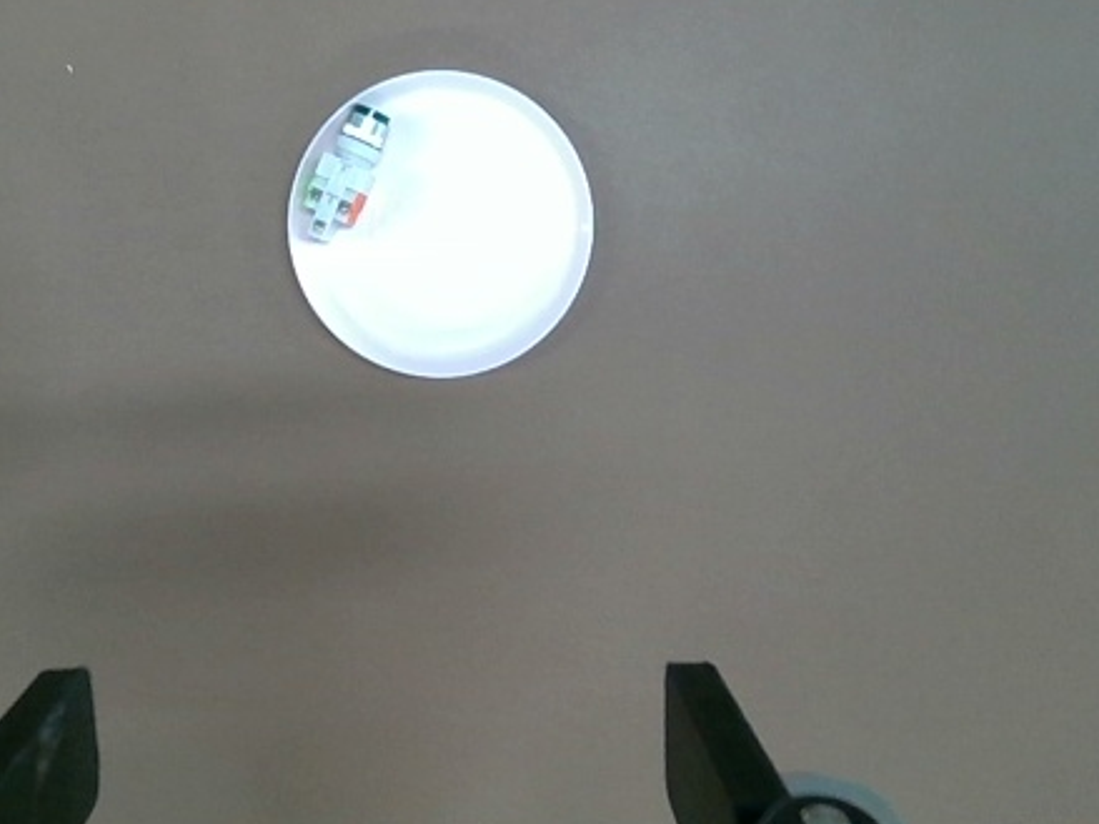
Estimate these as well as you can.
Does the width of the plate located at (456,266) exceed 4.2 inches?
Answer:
yes
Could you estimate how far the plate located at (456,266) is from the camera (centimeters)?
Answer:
around 59.9 centimeters
